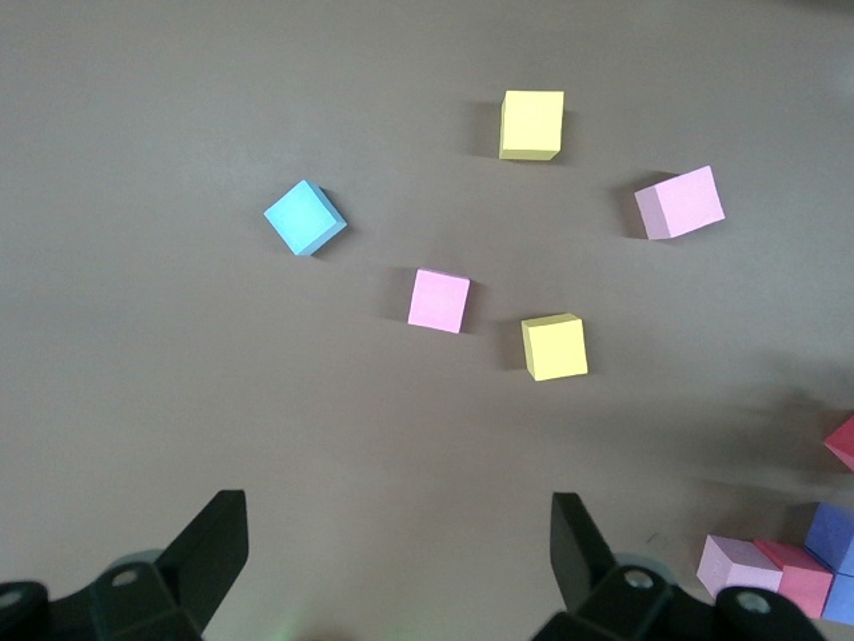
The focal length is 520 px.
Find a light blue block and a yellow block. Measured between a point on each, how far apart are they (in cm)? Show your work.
Light blue block: at (303, 217), depth: about 57.4 cm
Yellow block: at (555, 354), depth: about 58.5 cm
Offset across the image: about 32.1 cm
Depth offset = 58.5 - 57.4 = 1.1 cm
Straight-line distance = sqrt(offset across the image^2 + depth offset^2) = sqrt(32.1^2 + 1.1^2) = 32.1 cm
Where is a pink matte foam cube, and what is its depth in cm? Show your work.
Position in the image: (683, 203)
Edges: (671, 178), (689, 231)
Size in pixels = sqrt((689 - 671)^2 + (231 - 178)^2) = 56 px
True size: about 6.0 cm
Distance = focal length * true size / size in pixels = 520 * 6.0 / 56 = 55.7 cm
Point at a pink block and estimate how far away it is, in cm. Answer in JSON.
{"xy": [805, 584], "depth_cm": 61.8}
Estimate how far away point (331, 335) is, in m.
0.655
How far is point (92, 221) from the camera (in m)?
0.645
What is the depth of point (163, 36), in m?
0.610
